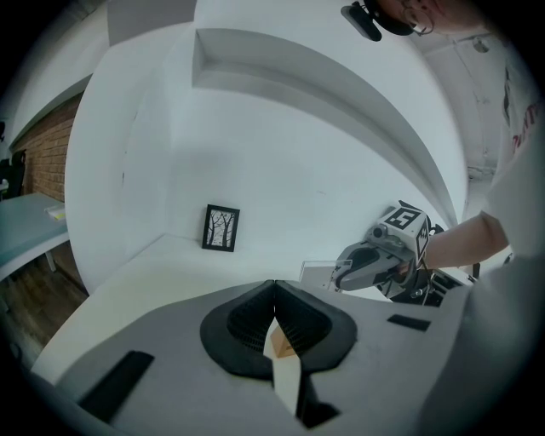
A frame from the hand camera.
I need to know: is the card @ (x=317, y=275) nearer the camera than point (x=197, y=189) is? Reply YES or NO. Answer: YES
Estimate the distance from the camera to point (x=332, y=169). (in metres) Answer: 0.483
How far back from the lens is point (x=293, y=216), in metres? Answer: 0.497
how far away is point (x=266, y=176) from the camera in this shot
(in metres) Answer: 0.441
How far is point (x=220, y=203) away from the card @ (x=317, y=275), in metres? Answer: 0.388
Do you think point (x=220, y=203) or point (x=325, y=187) is closer to the camera? Answer: point (x=220, y=203)
Depth to point (x=279, y=157), please. (in metres) Answer: 0.433
Estimate how far point (x=279, y=157) lies from point (x=266, y=176) in the physical scene. (in metres) Answer: 0.087
